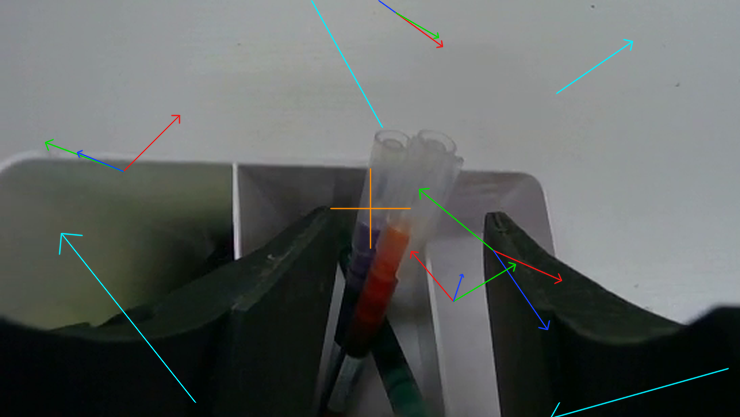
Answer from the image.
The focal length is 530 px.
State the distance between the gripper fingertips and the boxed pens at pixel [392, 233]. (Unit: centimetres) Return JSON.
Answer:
{"estimate_cm": 1.8}
